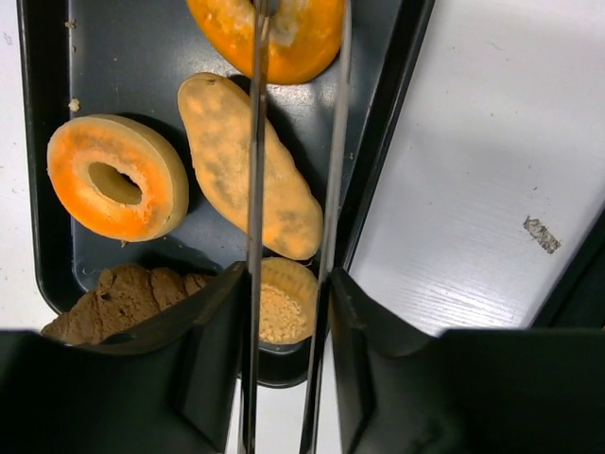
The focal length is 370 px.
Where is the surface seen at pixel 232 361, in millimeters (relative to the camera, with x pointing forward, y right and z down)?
(116, -22, 41)

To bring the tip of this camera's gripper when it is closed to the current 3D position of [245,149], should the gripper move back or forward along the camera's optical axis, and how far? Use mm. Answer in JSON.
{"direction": "forward", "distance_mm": 66}

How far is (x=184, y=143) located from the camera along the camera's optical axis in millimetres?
261

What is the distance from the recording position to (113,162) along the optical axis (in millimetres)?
234

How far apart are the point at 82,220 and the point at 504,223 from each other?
284mm

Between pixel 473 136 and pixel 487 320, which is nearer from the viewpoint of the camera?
pixel 473 136

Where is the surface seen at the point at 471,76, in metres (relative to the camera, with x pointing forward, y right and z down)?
(0.216, 0.099, -0.091)

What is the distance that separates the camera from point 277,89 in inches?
9.33

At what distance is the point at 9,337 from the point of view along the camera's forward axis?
0.03 meters

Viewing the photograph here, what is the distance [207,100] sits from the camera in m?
0.21

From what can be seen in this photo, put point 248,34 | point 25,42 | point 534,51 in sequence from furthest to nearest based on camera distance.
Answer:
1. point 25,42
2. point 534,51
3. point 248,34

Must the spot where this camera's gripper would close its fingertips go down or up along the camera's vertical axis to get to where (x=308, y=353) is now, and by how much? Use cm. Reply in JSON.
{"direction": "down", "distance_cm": 8.2}

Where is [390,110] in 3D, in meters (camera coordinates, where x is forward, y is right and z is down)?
(0.210, 0.050, -0.068)

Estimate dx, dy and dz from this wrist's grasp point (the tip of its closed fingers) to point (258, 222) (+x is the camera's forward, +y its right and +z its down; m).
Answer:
(0.080, -0.021, -0.021)

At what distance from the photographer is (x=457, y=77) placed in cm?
21.8

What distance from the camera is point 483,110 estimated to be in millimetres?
221

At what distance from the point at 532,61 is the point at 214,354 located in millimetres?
229

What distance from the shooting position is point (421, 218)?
25.2cm

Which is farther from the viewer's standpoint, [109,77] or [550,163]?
[109,77]

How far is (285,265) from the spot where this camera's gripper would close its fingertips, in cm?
10.8

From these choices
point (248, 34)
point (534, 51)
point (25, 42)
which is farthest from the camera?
point (25, 42)

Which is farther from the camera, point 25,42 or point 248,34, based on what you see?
point 25,42

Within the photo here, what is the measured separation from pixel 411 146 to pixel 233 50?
0.12 metres

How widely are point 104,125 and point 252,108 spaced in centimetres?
9.8

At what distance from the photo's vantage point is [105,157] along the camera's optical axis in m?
0.23

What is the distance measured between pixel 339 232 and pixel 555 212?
13.8 cm

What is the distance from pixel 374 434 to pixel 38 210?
30.2 centimetres
